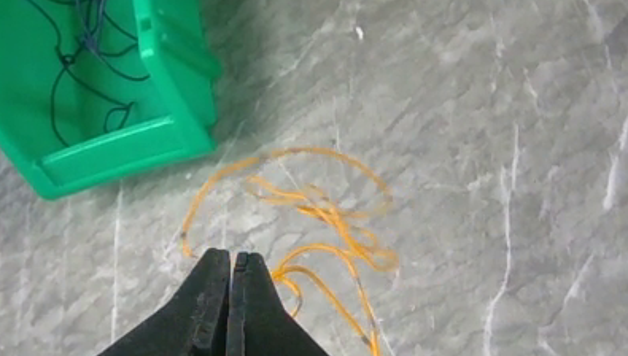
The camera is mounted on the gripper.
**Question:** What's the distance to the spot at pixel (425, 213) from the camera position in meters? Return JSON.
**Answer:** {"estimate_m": 0.358}

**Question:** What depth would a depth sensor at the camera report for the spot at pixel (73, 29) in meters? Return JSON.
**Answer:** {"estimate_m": 0.454}

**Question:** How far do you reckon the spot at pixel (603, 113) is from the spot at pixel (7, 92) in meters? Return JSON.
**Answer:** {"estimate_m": 0.320}

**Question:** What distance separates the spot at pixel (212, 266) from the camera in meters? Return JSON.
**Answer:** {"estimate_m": 0.131}

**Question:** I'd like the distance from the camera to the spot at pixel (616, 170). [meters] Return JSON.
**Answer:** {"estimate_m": 0.331}

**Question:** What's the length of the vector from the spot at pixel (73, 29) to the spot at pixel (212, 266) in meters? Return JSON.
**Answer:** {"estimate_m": 0.372}

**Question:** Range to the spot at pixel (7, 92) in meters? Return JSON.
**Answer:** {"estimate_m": 0.388}

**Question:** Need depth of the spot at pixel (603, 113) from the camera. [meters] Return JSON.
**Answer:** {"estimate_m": 0.338}

